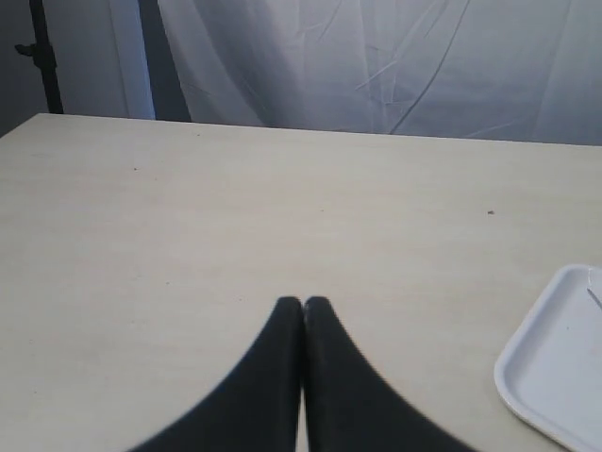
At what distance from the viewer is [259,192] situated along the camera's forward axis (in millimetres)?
525

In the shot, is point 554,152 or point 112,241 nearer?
point 112,241

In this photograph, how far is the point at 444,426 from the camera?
295 millimetres

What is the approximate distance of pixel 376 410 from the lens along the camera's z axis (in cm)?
7.1

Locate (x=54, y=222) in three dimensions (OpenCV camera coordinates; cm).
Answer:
(-24.3, -0.4, 46.2)

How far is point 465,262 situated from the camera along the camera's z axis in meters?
0.43

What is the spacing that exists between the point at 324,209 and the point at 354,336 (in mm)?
177

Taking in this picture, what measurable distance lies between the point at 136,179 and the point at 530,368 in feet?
1.42

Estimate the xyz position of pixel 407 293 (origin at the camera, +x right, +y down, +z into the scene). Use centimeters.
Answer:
(8.9, 5.7, 39.4)

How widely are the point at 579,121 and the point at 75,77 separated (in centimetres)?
100.6

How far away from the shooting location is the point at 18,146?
0.60 metres

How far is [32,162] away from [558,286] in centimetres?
57.8

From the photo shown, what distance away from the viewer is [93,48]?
100.7 centimetres

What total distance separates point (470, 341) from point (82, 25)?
1.00 meters

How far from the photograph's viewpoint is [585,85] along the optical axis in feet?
2.35

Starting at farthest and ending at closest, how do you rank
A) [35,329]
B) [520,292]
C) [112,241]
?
[112,241] > [520,292] > [35,329]

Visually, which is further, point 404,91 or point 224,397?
point 404,91

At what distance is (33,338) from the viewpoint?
1.117 feet

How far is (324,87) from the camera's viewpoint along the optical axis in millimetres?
786

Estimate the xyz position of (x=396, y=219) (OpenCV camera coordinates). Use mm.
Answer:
(101, -7, 489)

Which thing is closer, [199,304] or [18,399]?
[18,399]

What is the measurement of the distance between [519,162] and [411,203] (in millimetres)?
198

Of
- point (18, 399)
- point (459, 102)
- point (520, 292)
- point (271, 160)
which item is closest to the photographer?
point (18, 399)
